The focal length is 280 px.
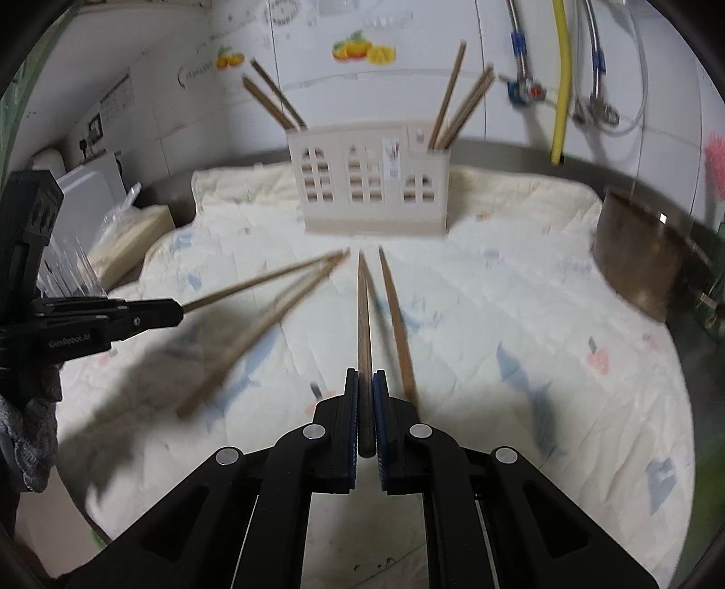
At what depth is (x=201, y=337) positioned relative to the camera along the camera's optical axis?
230 mm

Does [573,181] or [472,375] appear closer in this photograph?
[472,375]

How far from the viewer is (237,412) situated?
6.63 inches

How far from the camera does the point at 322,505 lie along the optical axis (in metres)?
0.12

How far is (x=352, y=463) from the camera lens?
7.0 cm

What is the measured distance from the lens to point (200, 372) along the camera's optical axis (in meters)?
0.20

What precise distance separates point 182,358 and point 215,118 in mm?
467

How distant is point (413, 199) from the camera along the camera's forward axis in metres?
0.30

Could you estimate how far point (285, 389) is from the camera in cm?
18.2

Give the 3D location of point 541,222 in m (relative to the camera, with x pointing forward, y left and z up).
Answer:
(0.343, -0.270, 0.129)

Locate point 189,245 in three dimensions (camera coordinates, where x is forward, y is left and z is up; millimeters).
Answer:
(389, 284, 103)

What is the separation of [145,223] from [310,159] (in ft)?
1.34

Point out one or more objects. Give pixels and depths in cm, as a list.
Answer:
- utensil holder (376, 181): 29.7 cm

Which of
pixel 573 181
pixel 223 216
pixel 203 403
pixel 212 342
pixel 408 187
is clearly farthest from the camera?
pixel 223 216

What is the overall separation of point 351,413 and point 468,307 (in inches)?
6.71

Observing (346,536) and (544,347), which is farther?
(544,347)

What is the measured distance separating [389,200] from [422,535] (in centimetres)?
31.7

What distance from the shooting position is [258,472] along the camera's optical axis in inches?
2.54
